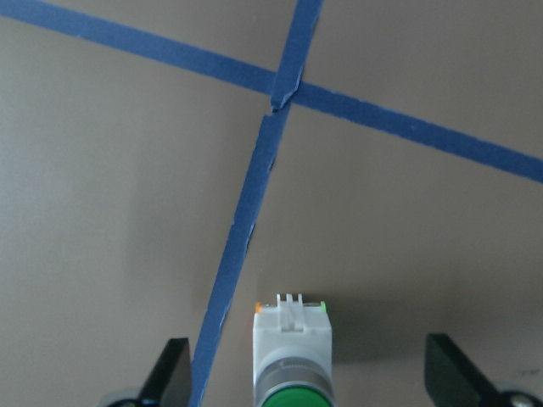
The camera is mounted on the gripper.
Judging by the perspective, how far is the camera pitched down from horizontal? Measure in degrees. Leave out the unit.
80

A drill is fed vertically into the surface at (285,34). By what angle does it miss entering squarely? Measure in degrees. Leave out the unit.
0

